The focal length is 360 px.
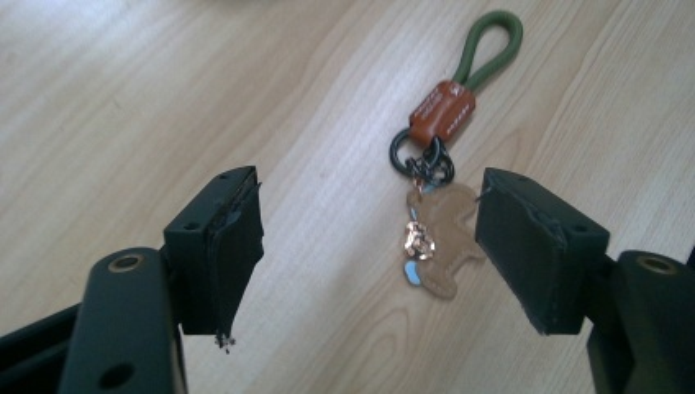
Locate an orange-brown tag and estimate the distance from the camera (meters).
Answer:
[443, 114], 0.190 meters

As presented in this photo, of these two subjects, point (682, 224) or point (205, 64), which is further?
point (205, 64)

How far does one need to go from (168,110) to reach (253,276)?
116 millimetres

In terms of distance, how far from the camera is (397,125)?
0.204 metres

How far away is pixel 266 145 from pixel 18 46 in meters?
0.191

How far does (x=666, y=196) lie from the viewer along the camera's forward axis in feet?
0.598

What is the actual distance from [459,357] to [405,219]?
7.1 cm

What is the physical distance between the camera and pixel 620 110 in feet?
0.648

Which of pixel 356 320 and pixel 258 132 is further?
pixel 258 132

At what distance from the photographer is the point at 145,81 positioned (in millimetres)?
224

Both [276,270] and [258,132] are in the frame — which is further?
[258,132]

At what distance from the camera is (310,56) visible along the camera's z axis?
221mm

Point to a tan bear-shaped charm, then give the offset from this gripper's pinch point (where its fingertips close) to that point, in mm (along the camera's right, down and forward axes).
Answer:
(443, 238), offset (44, 26, 74)

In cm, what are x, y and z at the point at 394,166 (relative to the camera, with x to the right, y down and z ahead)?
(2.5, -1.7, 19.4)

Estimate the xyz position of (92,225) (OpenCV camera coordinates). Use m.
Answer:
(-0.143, 0.016, 0.198)

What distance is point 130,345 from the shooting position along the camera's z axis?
2.07 inches

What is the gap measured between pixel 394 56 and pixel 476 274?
0.445 feet

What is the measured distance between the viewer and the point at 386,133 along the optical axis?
0.203 meters

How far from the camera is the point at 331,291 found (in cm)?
18.0
